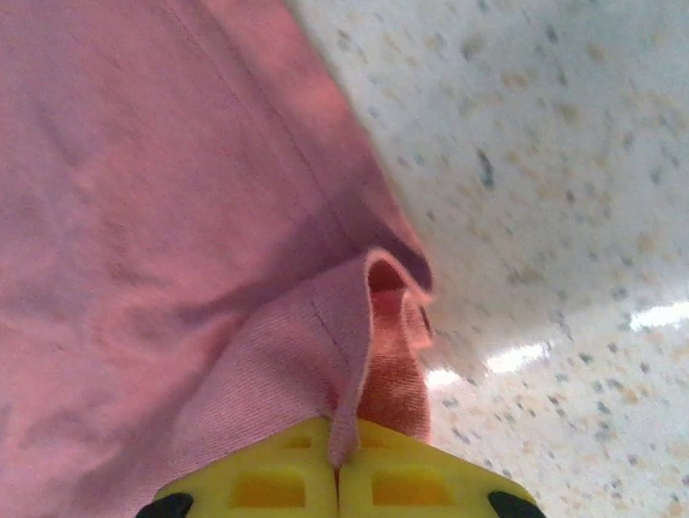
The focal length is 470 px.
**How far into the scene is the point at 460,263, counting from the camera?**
It's 0.107 meters away.

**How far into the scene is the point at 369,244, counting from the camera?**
It's 0.110 meters away.

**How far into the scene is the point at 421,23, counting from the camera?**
It's 0.094 meters away.

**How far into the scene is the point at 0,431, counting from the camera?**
It's 0.189 meters away.

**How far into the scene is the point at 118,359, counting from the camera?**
It's 0.146 meters away.

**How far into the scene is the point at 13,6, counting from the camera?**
It's 0.119 meters away.

